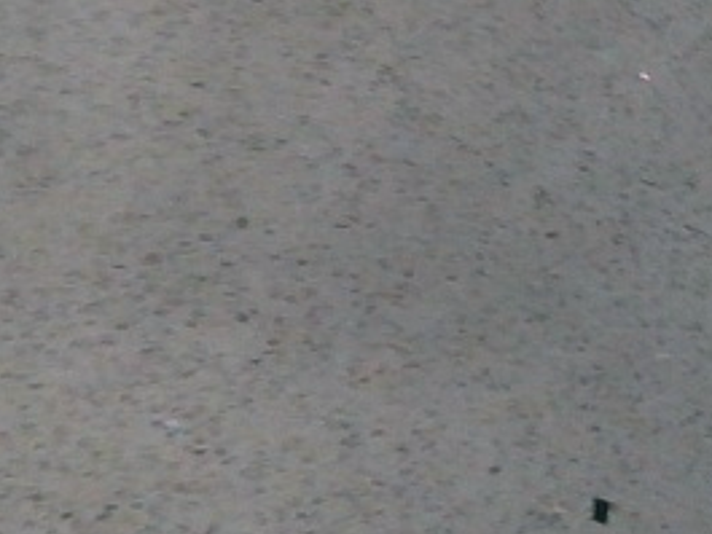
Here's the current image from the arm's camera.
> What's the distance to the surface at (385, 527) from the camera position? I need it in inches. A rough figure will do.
13
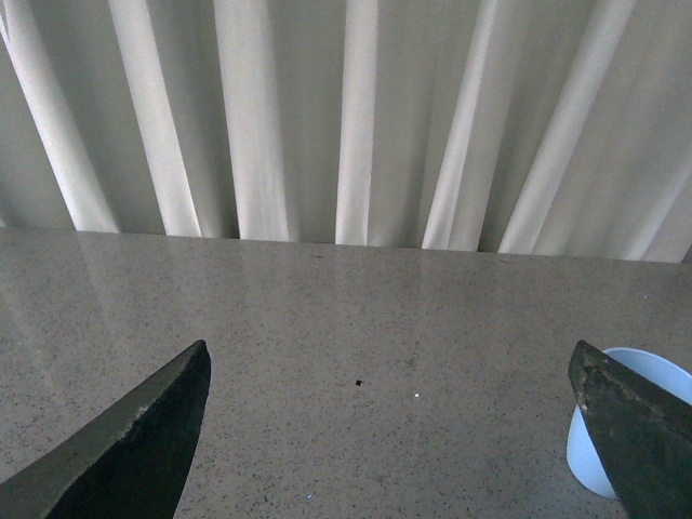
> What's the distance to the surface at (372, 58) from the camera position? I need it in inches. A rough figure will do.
20
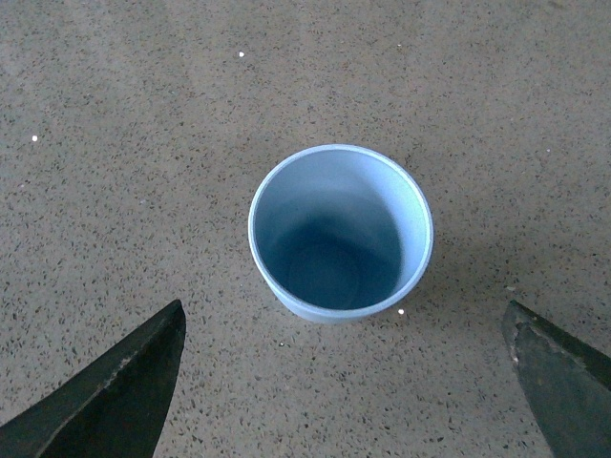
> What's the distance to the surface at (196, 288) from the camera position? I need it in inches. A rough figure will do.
10
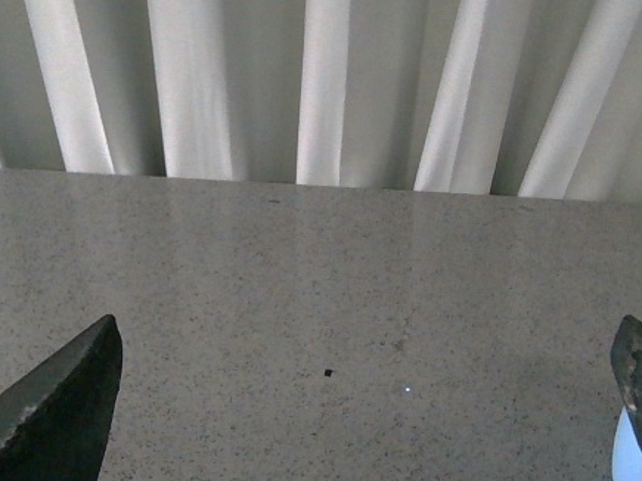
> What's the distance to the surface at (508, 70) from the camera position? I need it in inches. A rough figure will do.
23
